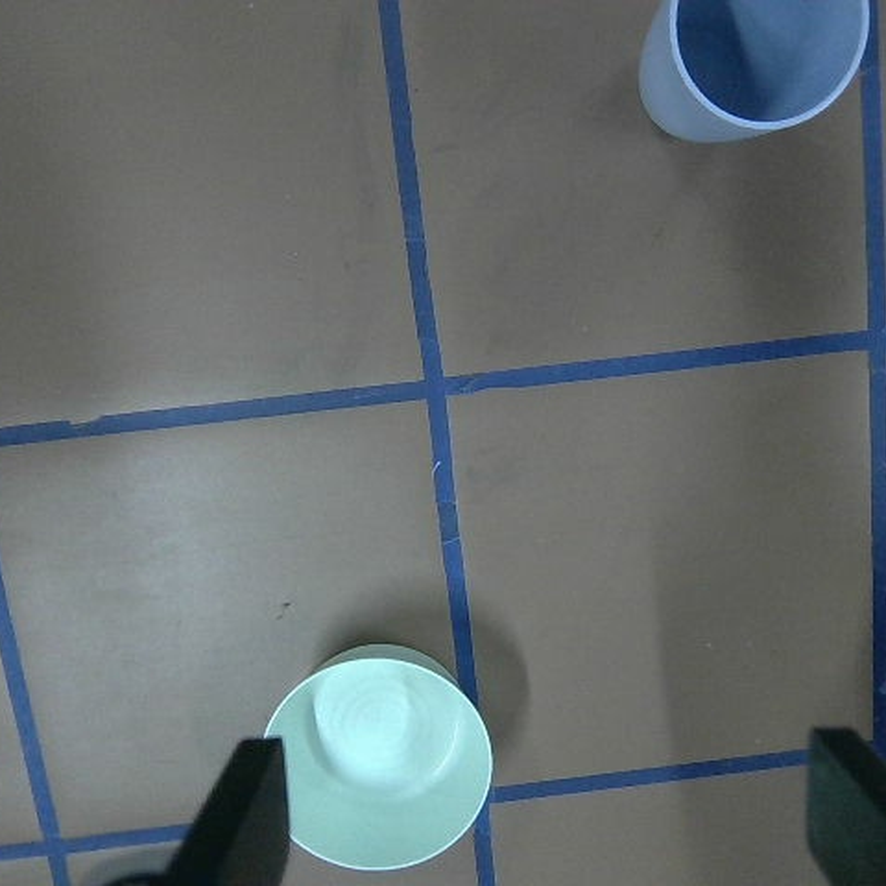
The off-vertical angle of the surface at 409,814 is 18 degrees.
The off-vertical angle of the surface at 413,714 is 85 degrees.
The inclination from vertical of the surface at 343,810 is 25 degrees.
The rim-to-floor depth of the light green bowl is 0.041 metres.
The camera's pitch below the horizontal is 79 degrees.
